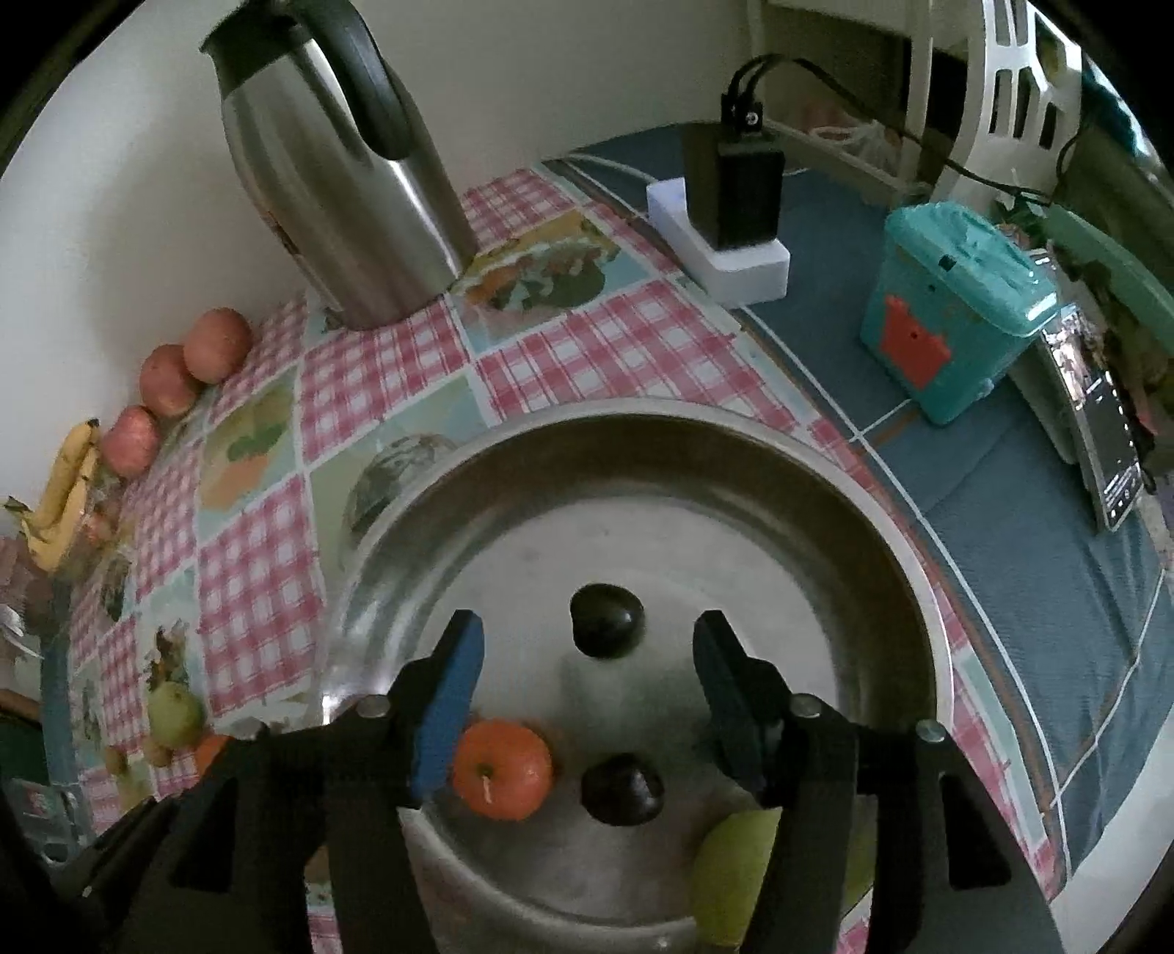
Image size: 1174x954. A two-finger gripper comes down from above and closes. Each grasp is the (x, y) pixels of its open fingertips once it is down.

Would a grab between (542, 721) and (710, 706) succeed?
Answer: No

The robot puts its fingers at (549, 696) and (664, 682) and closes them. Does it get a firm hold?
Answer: No

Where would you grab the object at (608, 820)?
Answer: [[563, 754], [691, 811]]

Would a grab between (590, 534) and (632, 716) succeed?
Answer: Yes

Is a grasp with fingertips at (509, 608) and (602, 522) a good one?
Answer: No

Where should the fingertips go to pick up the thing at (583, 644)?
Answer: [[557, 667], [658, 579]]

